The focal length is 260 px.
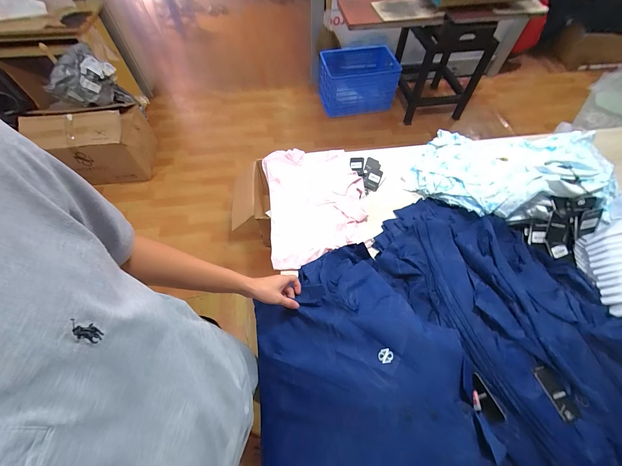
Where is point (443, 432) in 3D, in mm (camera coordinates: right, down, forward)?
(230, 347, 458)

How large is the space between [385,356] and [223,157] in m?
1.789

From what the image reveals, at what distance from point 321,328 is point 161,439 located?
0.393m

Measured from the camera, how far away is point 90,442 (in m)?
0.203

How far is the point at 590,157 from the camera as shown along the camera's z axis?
88.1 centimetres

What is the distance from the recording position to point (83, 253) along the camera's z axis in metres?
0.234

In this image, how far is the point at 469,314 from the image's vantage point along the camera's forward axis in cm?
64.3

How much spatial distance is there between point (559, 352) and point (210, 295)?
1395 mm

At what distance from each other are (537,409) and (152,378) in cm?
70.1

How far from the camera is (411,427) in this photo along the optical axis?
47.3cm

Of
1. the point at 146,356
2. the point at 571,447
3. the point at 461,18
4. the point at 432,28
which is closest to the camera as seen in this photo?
the point at 146,356

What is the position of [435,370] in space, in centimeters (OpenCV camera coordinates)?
(23.3, 25.7, 49.3)

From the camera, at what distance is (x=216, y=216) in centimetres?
175.5

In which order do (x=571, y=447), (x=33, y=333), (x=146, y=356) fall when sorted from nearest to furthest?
(x=33, y=333) < (x=146, y=356) < (x=571, y=447)

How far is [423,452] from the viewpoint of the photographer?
1.500 ft

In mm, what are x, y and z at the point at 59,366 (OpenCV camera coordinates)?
(-182, 96, 190)

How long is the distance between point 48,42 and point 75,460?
244.2 cm

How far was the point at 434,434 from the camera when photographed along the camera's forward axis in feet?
1.510

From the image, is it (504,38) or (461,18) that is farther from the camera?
(504,38)

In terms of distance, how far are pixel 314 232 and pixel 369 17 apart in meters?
1.427

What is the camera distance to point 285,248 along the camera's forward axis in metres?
0.811

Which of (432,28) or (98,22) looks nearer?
(432,28)

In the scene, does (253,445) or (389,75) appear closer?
(253,445)
